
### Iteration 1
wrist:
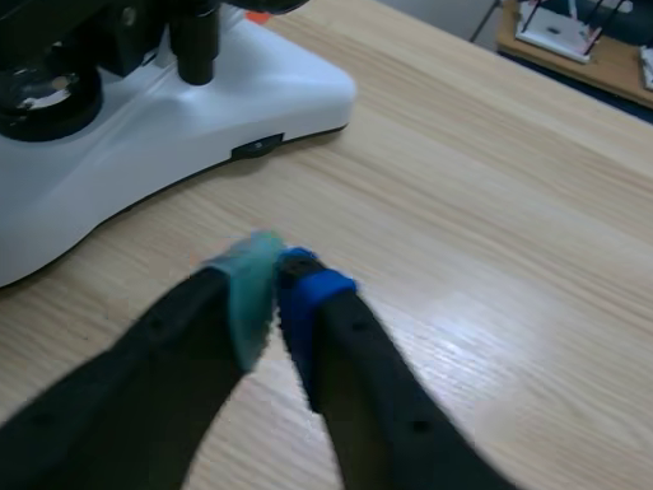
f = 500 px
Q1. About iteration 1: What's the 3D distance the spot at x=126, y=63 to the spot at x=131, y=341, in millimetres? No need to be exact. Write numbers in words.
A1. two hundred forty-seven millimetres

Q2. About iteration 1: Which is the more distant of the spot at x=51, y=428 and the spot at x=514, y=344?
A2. the spot at x=514, y=344


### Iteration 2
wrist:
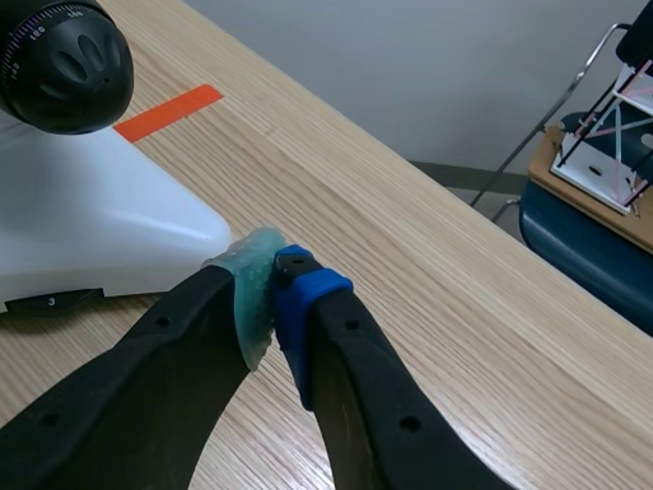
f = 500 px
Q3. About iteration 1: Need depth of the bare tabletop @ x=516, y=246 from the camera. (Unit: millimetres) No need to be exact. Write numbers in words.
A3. three hundred seventy-five millimetres

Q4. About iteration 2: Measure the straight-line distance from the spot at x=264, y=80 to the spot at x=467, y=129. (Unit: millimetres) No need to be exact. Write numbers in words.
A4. nine hundred eighty millimetres

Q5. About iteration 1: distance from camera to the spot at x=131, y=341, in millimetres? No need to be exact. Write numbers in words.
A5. eighty-two millimetres

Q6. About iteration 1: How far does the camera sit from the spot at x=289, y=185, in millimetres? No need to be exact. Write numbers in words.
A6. three hundred sixty-seven millimetres

